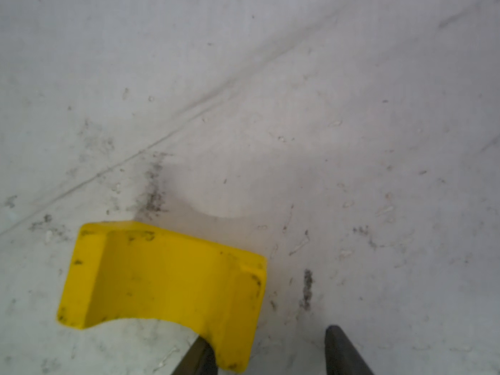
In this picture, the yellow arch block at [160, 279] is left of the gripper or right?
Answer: Pretty sure it's left.
